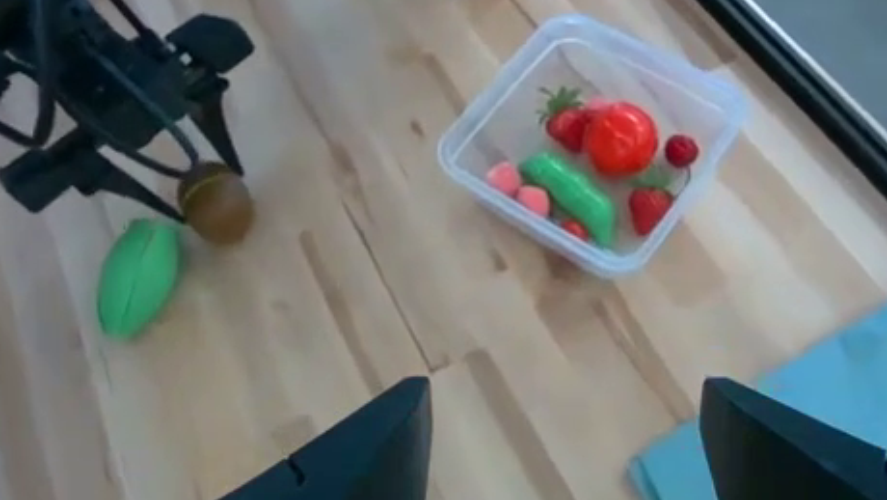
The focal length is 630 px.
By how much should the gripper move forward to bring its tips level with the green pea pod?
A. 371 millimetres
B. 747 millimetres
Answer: A.
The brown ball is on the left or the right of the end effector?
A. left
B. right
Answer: A.
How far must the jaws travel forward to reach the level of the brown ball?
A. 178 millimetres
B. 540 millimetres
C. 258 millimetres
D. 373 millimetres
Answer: D.
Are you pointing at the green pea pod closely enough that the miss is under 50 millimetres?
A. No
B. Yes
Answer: B.
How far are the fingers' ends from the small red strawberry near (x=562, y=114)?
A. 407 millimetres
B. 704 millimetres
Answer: A.
